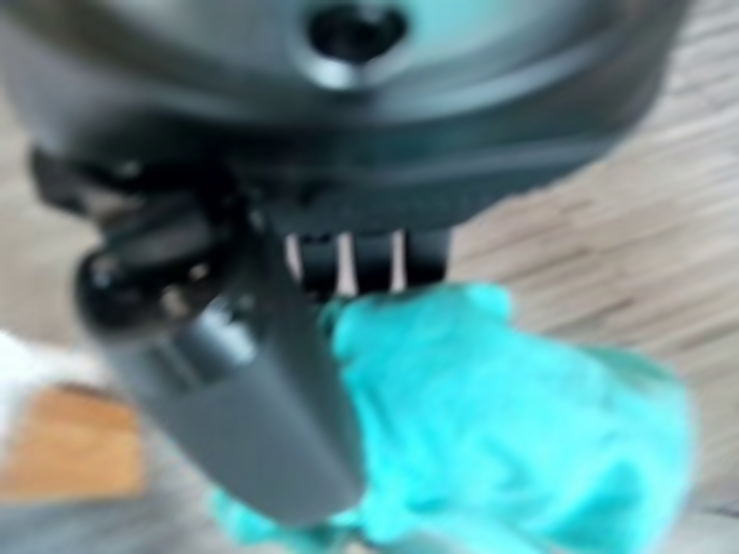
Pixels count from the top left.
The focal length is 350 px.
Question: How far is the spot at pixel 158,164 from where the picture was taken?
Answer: roughly 2.2 inches

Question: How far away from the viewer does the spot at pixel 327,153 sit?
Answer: roughly 2.2 inches

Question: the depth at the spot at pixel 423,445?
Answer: roughly 3.8 inches

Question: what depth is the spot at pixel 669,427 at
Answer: roughly 4.4 inches

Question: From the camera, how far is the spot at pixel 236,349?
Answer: roughly 2.4 inches

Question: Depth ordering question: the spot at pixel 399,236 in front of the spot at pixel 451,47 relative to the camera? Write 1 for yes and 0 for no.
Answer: 0

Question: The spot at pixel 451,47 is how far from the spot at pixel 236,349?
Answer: roughly 2.2 inches

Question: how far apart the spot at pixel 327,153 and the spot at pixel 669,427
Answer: roughly 5.4 inches

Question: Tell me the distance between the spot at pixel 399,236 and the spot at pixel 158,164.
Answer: roughly 3.3 inches

